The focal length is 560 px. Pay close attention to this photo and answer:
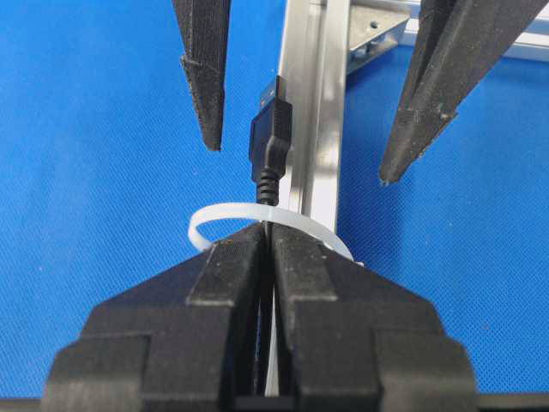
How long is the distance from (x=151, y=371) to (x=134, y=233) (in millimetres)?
158

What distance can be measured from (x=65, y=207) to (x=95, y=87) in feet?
0.21

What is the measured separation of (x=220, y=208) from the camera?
15.0cm

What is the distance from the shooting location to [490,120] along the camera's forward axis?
0.27 meters

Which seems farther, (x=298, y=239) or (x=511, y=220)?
(x=511, y=220)

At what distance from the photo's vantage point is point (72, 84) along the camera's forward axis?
0.26 metres

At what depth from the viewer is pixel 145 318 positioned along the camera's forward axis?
0.09 metres

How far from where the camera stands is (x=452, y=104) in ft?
0.40

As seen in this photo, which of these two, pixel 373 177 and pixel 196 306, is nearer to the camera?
pixel 196 306

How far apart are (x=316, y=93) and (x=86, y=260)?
0.385 feet

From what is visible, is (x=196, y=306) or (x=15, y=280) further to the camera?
(x=15, y=280)

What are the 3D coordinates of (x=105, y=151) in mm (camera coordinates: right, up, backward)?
(-74, 28, -248)

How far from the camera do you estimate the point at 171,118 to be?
258 mm

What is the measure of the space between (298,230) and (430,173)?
0.413 ft

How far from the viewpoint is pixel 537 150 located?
0.26 meters

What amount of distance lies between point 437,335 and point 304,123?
158mm

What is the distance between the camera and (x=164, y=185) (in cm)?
24.2

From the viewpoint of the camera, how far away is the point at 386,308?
0.09 meters

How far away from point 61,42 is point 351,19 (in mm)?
142

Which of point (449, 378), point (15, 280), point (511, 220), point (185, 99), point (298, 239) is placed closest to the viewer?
point (449, 378)

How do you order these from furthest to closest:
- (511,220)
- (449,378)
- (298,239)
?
(511,220) > (298,239) > (449,378)

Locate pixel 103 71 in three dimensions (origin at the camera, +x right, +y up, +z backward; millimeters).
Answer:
(-81, 68, -268)

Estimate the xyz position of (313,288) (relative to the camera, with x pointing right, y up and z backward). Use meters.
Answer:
(0.008, -0.014, -0.103)
